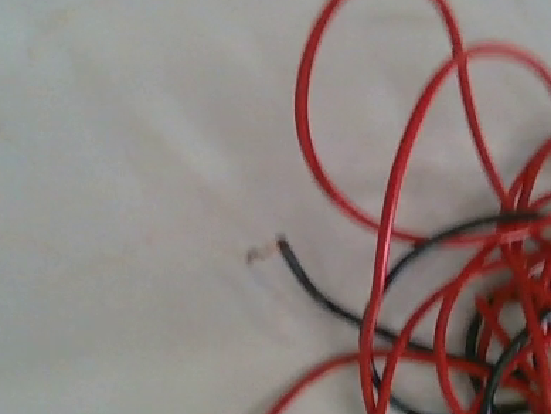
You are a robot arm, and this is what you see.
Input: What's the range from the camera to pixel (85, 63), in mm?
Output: Approx. 178 millimetres
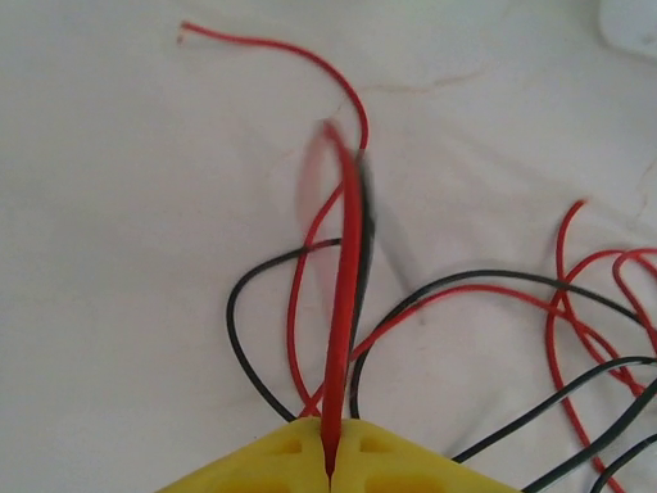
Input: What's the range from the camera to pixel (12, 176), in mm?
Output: Approx. 215 millimetres
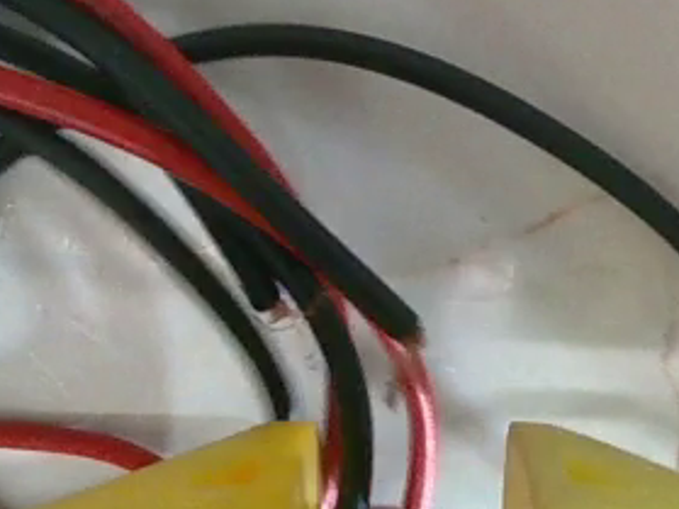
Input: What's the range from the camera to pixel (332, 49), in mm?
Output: Approx. 94 millimetres
